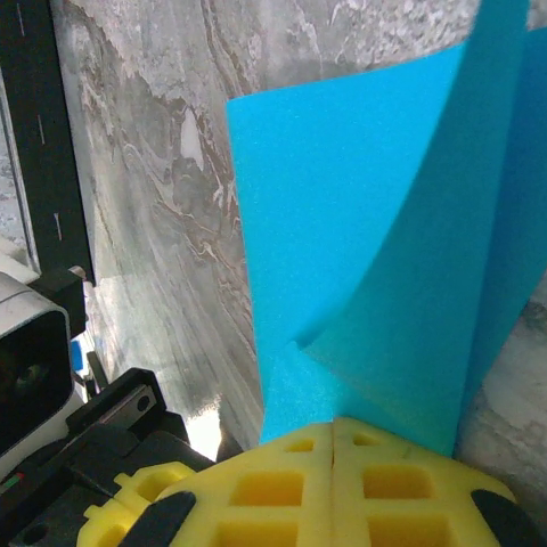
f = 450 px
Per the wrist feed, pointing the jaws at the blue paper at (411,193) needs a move up.
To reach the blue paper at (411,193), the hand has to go right.
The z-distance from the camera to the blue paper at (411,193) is 6.9 cm.
